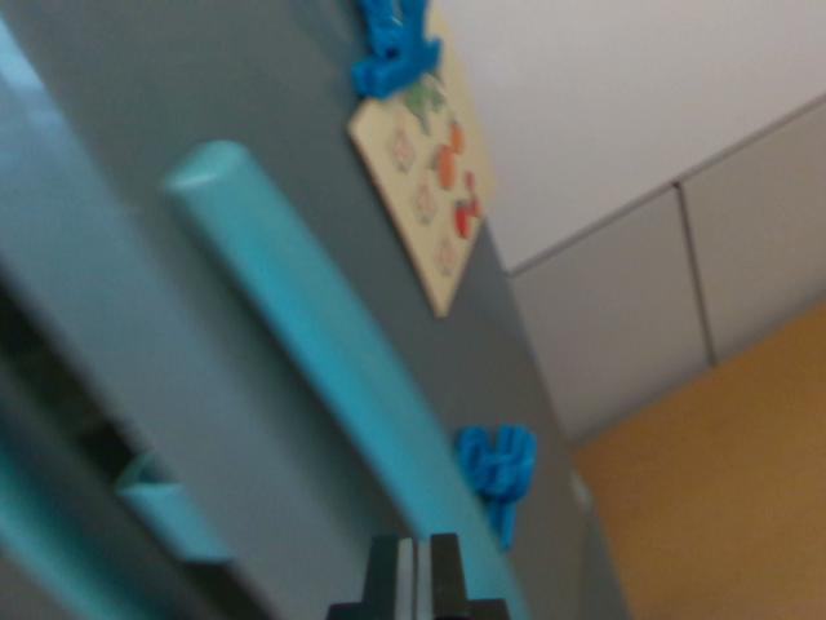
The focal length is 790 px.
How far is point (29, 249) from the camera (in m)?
0.150
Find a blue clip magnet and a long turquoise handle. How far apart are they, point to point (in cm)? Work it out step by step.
Blue clip magnet: pixel (394, 52), depth ≈ 24.0 cm
Long turquoise handle: pixel (323, 349), depth ≈ 17.4 cm
Difference in the image plane ≈ 8.9 cm
Depth difference = 24.0 - 17.4 = 6.6 cm
Straight-line distance = sqrt(difference in the image plane^2 + depth difference^2) = sqrt(8.9^2 + 6.6^2) = 11.1 cm
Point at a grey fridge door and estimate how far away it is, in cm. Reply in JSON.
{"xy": [271, 116], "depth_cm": 19.5}
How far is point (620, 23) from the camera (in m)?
0.484
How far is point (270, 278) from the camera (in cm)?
16.5
